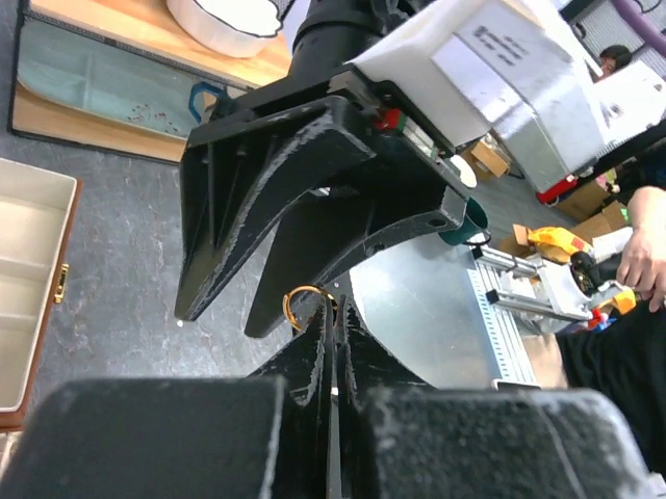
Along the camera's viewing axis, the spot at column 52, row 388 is 14 in out.
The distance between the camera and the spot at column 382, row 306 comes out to 27 in.
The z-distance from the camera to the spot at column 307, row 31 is 7 in.
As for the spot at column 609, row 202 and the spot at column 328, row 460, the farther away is the spot at column 609, row 202.
